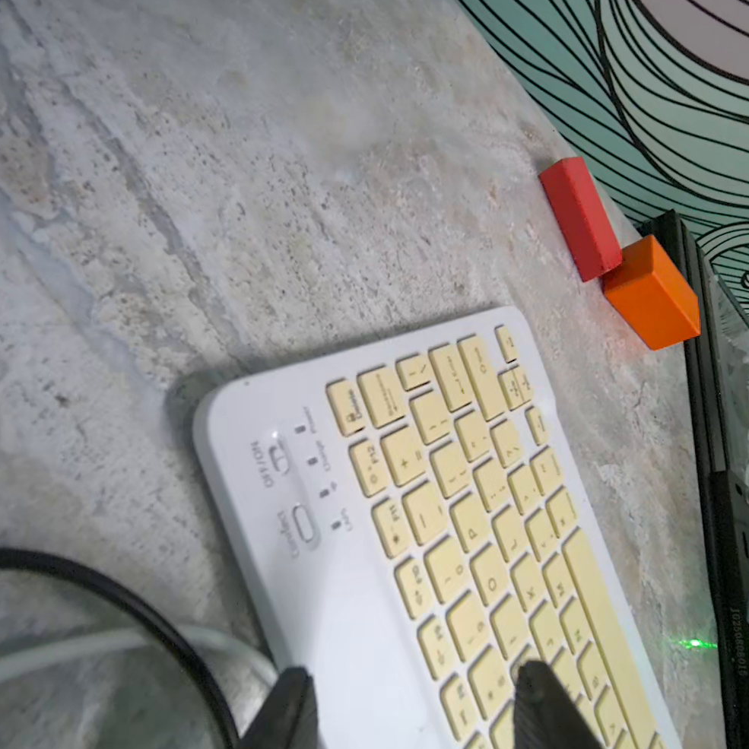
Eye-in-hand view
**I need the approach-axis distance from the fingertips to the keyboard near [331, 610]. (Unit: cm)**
I'd say 2.6 centimeters.

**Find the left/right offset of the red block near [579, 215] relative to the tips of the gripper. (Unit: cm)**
Approximately 8.7 centimeters right.

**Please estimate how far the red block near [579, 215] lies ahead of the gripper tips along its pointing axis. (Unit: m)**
0.217 meters from the fingertips.

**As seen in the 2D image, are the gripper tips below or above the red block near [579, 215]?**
In the 2D image, the gripper tips are below the red block near [579, 215].

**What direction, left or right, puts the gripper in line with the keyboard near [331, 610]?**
The keyboard near [331, 610]? left.

